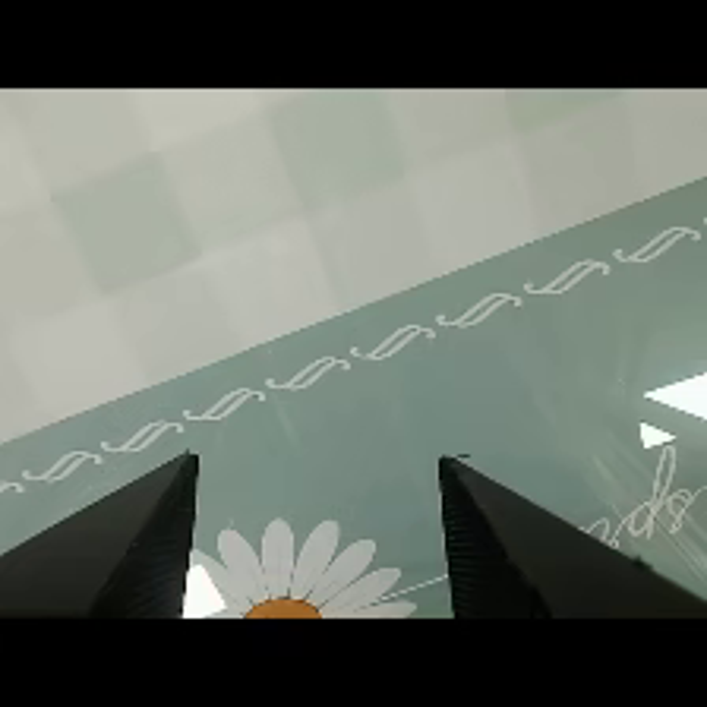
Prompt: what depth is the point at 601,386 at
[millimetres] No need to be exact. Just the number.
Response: 305

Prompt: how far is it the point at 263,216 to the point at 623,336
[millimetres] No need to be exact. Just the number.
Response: 147

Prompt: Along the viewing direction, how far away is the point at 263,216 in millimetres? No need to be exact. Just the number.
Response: 270

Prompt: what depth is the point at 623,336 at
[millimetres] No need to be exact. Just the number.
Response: 298

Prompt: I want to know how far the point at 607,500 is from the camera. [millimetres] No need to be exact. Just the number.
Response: 325

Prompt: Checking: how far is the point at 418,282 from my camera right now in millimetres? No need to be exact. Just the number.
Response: 284

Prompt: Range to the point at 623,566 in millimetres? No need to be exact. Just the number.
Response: 81

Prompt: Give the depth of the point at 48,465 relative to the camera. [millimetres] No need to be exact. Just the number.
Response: 301

